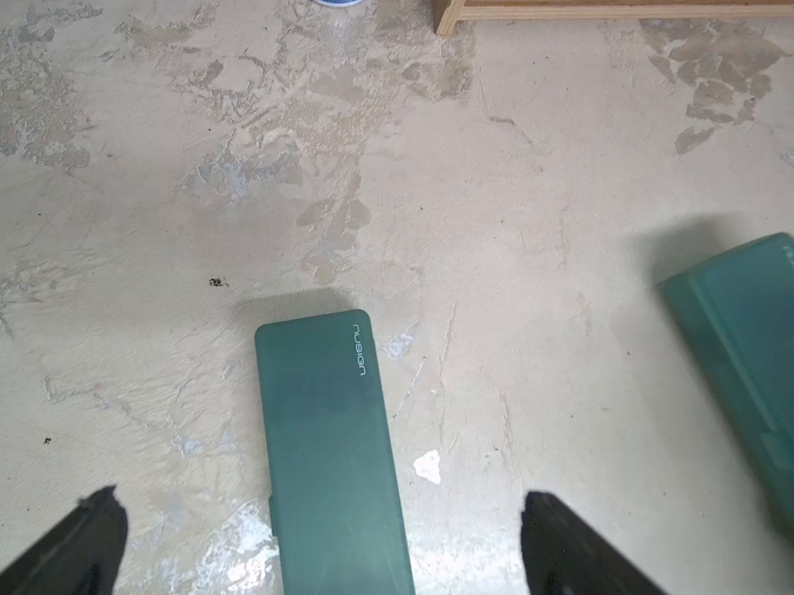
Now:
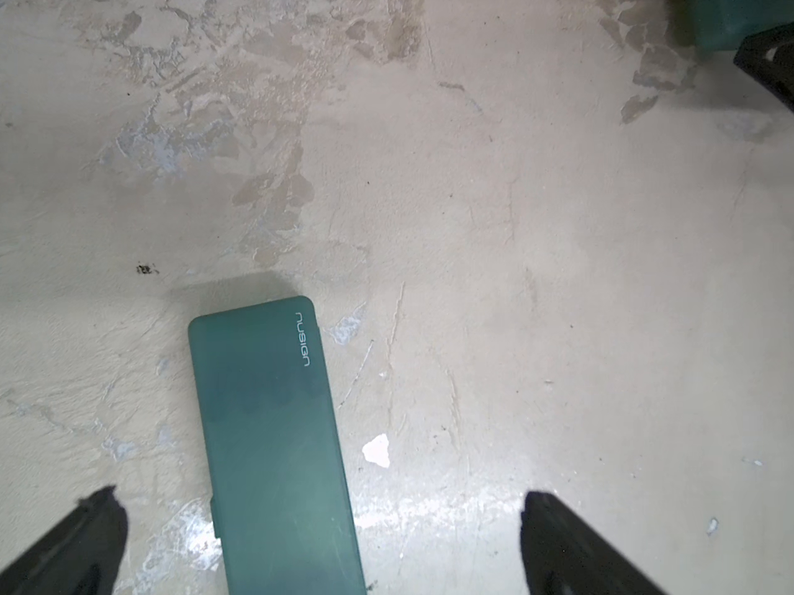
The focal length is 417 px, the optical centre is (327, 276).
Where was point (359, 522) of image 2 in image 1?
[410, 536]
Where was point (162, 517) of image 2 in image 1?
[222, 514]
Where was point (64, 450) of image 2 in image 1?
[138, 443]
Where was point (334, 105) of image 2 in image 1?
[390, 138]
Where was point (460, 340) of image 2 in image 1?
[511, 361]
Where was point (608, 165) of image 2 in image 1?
[662, 194]
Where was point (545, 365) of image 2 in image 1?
[600, 391]
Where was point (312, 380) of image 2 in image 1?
[367, 388]
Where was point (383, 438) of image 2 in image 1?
[435, 454]
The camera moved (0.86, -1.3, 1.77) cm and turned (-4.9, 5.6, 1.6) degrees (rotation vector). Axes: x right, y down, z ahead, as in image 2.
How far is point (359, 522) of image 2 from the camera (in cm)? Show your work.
Match in image 1: (410, 536)
Lens distortion: small, but non-square pixels can throw off triangulation
Depth ~ 24.2 cm
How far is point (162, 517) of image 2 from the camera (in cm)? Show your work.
Match in image 1: (222, 514)
Lens distortion: small, but non-square pixels can throw off triangulation
Depth ~ 23.1 cm
